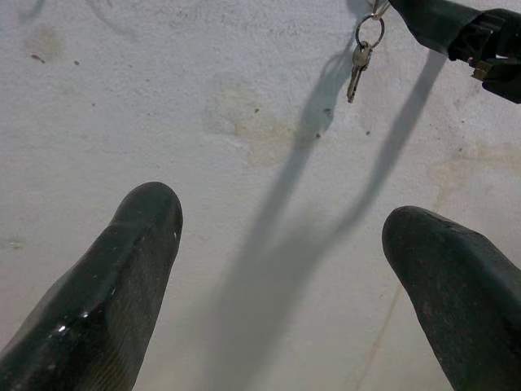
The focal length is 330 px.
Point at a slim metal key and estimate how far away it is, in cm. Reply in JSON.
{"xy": [362, 53], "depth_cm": 29.0}
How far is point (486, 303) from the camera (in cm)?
6.3
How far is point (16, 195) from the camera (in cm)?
29.7
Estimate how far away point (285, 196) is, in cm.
34.9
